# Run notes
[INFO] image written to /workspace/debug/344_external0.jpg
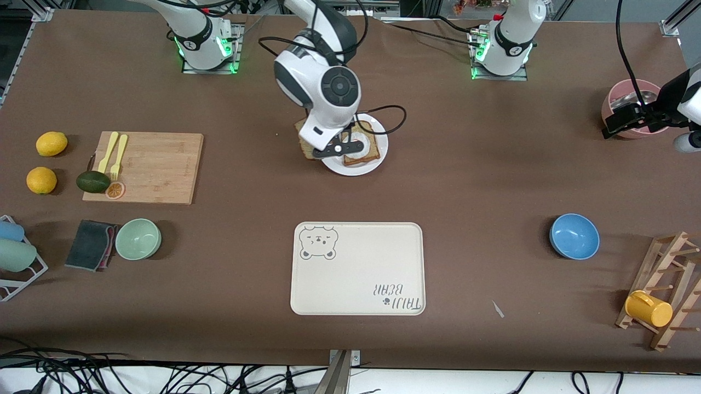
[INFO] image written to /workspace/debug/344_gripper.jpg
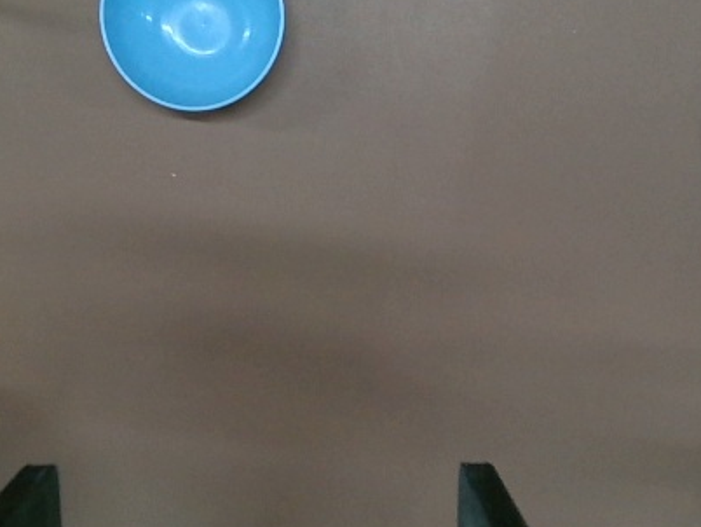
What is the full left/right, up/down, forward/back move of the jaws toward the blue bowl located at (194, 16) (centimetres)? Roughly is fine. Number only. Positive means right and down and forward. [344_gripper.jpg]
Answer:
[-8, -19, 38]
